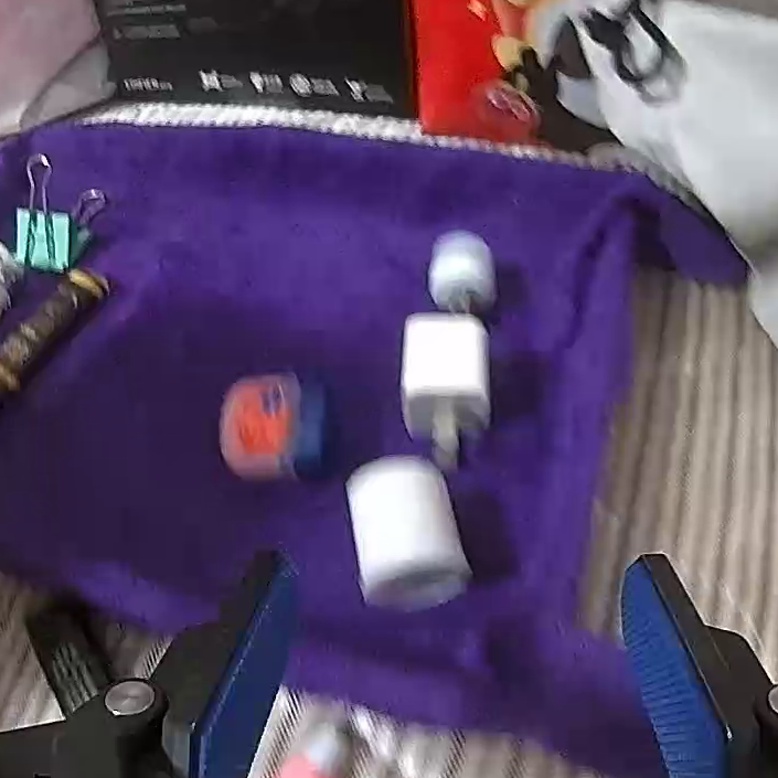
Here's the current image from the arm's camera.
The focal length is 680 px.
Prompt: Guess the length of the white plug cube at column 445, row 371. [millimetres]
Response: 49 millimetres

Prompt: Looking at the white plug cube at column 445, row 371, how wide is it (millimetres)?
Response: 26 millimetres

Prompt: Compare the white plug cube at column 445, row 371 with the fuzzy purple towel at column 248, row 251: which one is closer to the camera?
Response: the white plug cube

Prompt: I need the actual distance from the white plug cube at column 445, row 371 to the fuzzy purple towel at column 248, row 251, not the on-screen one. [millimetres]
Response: 127 millimetres

